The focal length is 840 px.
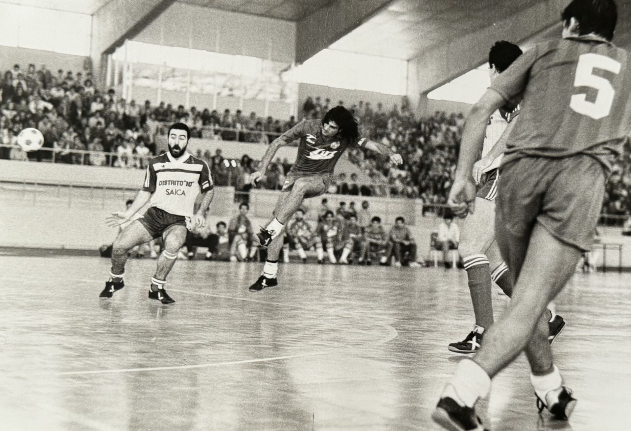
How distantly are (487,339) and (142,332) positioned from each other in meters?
3.77

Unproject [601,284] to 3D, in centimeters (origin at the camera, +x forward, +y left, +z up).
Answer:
(1838, -629, -152)

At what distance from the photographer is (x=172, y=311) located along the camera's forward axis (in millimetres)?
8211

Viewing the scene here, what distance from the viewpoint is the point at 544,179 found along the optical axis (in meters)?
3.47

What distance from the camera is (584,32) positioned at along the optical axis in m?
3.60

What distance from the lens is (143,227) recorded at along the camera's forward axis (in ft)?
29.8

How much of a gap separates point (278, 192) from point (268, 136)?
568cm

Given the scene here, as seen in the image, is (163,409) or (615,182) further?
(615,182)

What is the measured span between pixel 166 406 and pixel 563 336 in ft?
15.1

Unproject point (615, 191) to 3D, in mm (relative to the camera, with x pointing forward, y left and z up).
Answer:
(33406, -11996, 952)

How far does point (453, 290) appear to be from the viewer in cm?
1396

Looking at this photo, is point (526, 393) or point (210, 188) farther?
point (210, 188)

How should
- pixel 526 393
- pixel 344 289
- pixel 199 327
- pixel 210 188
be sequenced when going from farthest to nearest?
pixel 344 289, pixel 210 188, pixel 199 327, pixel 526 393

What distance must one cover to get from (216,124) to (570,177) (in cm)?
2772

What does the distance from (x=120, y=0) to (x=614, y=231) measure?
20.7 metres

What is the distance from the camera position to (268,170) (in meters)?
26.9

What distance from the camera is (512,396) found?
447 cm

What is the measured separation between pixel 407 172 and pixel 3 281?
2218cm

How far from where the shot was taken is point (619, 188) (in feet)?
110

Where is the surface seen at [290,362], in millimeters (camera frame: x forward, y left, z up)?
(5309, 162, -936)

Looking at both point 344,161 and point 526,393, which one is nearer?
point 526,393

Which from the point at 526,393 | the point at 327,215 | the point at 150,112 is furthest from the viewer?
the point at 150,112

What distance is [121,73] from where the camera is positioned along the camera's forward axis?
108ft
